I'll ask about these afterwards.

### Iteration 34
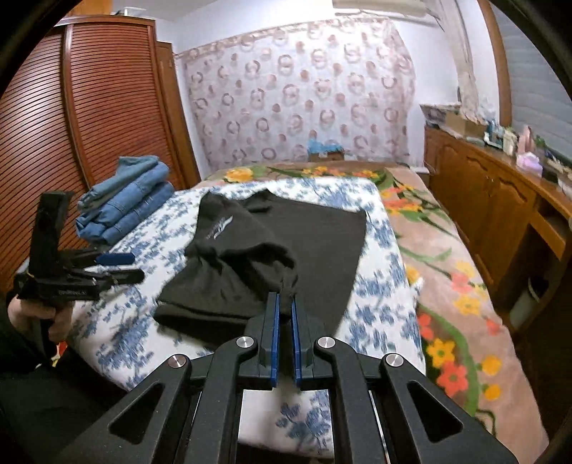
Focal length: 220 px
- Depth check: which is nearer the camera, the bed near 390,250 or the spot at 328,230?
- The bed near 390,250

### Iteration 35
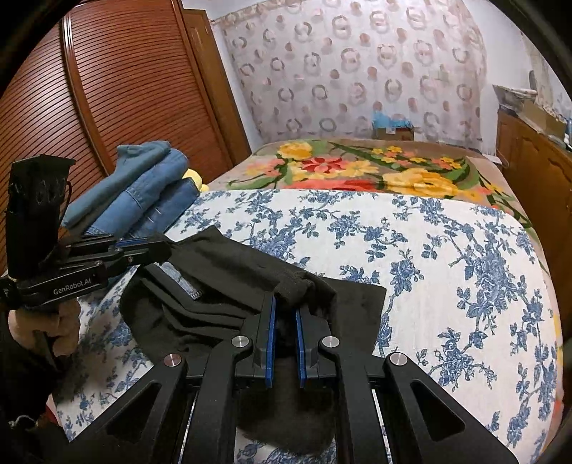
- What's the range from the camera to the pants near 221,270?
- 17.5 cm
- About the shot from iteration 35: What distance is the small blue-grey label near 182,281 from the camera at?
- 17.5 cm

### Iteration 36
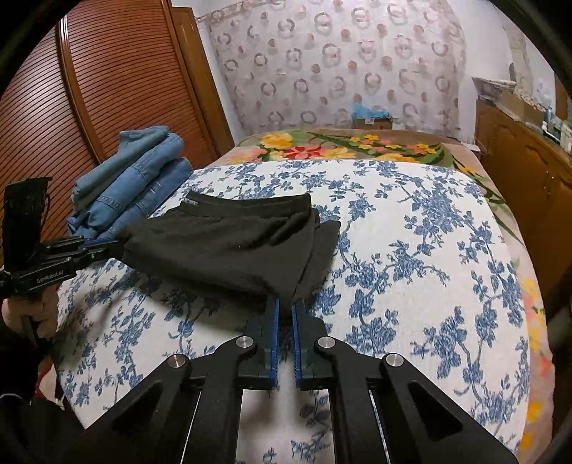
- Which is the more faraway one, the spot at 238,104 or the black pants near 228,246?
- The spot at 238,104
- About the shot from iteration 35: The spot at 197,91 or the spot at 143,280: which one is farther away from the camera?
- The spot at 197,91
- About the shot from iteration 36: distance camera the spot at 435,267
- 15.9 cm
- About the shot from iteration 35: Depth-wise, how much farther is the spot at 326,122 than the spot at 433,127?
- 42.6 cm
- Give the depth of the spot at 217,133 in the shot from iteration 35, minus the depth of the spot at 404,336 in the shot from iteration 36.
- 104.6 cm
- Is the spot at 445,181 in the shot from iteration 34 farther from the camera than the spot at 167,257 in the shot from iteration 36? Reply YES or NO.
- YES
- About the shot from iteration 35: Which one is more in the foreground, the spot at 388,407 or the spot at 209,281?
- The spot at 388,407
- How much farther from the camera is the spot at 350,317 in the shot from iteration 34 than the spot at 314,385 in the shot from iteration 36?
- 13.1 cm
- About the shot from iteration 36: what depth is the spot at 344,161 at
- 31.8 cm
